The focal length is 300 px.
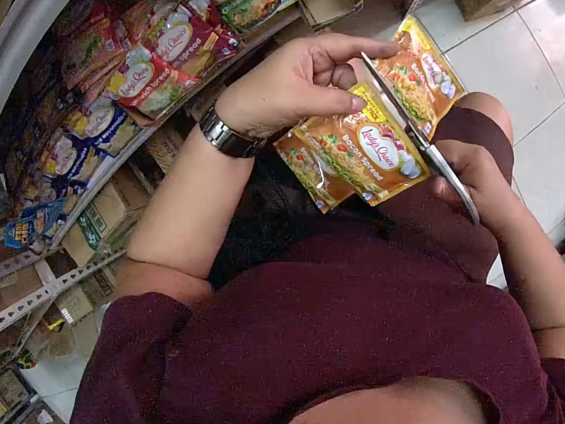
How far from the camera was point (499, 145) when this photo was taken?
364 mm

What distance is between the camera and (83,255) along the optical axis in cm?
62.8

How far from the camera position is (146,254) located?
0.954 ft

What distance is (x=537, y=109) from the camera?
0.725 meters

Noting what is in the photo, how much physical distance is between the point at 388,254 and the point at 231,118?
0.256 metres

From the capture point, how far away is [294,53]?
0.667ft

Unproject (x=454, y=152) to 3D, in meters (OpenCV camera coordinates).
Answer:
(0.156, -0.052, 0.240)

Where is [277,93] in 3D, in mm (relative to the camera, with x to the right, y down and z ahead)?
(-5, -84, 205)

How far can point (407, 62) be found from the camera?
0.218 m

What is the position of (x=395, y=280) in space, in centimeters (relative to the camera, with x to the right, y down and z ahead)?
(14.1, 9.1, 36.0)

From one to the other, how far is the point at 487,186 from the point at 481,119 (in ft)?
0.728

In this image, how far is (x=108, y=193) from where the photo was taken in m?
0.604

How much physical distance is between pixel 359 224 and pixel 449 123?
0.714ft

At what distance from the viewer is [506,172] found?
36.9cm

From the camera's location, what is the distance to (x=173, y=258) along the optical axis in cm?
27.3
